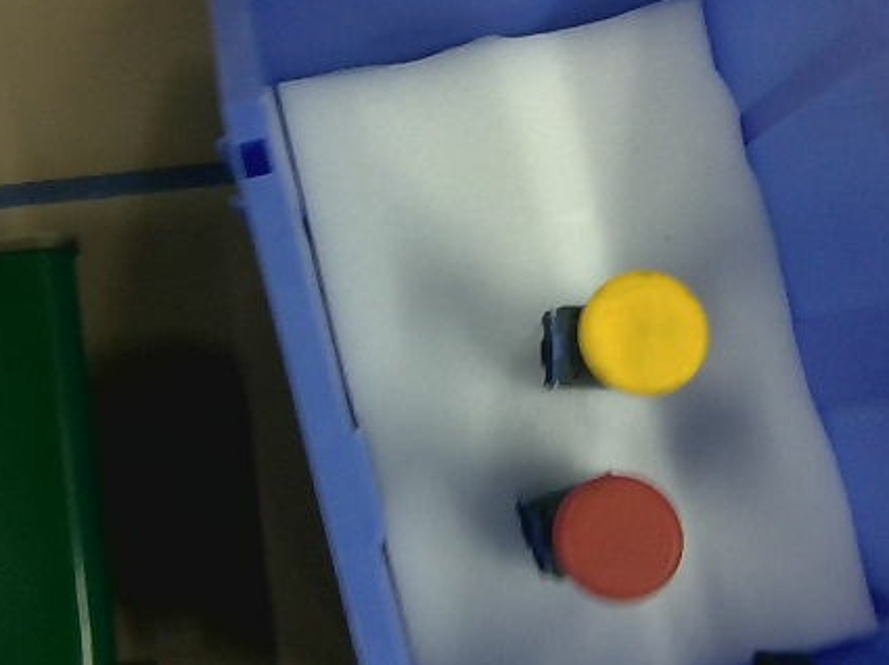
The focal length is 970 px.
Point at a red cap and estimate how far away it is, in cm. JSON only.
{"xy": [616, 525], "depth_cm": 32.9}
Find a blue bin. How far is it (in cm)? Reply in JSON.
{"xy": [825, 17], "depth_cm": 34.3}
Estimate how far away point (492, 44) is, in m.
0.404
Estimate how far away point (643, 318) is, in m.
0.345
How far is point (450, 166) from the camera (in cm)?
39.7
